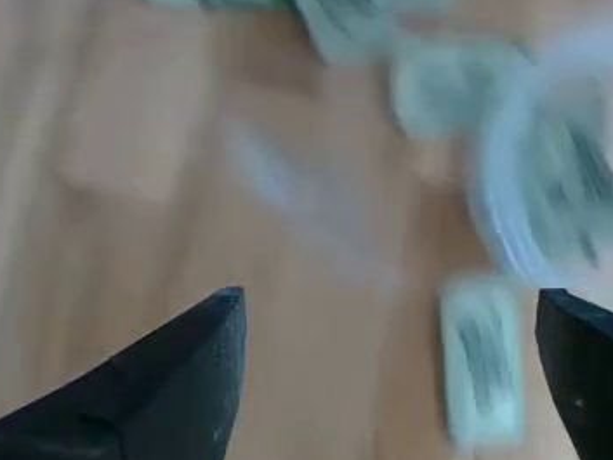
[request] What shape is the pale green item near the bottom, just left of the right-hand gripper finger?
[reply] It looks like an upright rectangle with rounded corners.
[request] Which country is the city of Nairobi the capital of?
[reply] Nairobi is the capital of Kenya.
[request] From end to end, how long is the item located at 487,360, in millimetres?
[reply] 66
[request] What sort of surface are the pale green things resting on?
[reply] A brown, wood-like surface
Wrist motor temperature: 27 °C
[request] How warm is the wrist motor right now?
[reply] The wrist motor is at 27 °C.
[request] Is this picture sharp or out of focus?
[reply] Very blurry and out of focus
